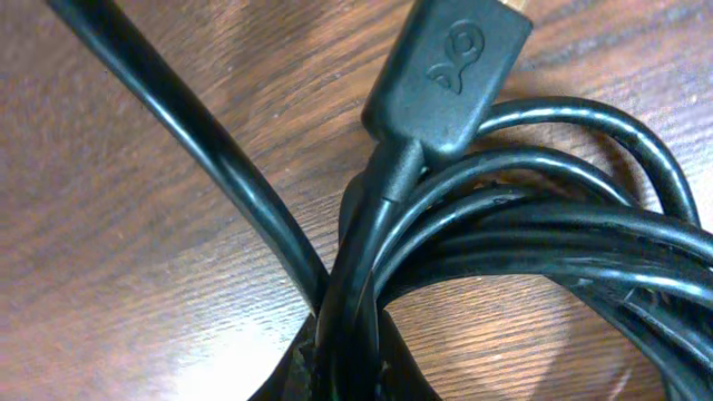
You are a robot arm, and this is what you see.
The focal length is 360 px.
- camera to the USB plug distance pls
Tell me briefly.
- The depth at the USB plug is 6.2 cm.
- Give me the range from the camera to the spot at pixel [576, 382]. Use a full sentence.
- Relative to the camera, the spot at pixel [576, 382] sits at a depth of 10.4 cm.
